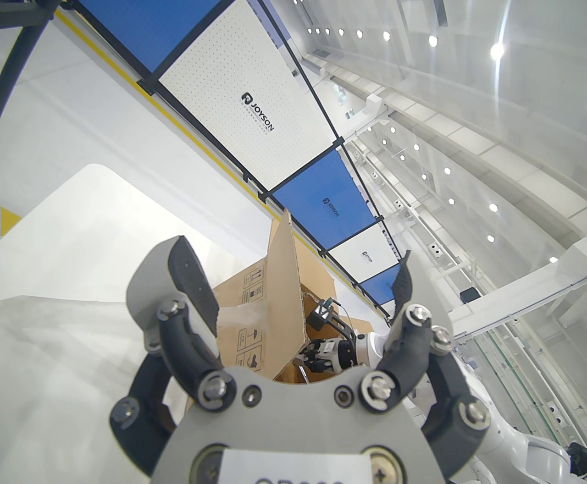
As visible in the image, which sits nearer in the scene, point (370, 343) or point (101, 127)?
point (370, 343)

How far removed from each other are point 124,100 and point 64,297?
1816 mm

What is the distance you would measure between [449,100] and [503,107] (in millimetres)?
1965

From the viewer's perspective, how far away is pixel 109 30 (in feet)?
4.78

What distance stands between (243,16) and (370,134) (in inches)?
413.50

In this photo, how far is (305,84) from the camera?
2010 mm

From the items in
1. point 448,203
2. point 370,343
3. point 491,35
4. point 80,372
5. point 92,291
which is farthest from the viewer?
point 448,203

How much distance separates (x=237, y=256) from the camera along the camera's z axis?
1.66m

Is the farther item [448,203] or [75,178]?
[448,203]

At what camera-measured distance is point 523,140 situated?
587.7cm

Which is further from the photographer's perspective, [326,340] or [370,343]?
[326,340]

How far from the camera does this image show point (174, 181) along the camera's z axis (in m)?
1.46

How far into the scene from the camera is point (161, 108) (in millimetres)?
1762

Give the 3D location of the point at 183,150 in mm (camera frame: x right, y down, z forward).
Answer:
(-938, -746, 1738)

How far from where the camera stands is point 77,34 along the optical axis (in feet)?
4.24

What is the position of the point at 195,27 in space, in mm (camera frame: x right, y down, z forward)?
(-794, -1648, 1558)

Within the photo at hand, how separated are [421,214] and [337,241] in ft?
24.73

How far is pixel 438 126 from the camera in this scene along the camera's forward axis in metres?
8.04

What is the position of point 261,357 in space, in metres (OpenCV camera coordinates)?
(-0.049, 0.152, 0.286)

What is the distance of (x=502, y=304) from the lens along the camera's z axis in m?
5.33

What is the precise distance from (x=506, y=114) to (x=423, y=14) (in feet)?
13.79

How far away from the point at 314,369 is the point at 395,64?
38.097ft

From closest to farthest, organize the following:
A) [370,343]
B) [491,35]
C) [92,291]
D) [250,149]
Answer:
[92,291]
[370,343]
[250,149]
[491,35]
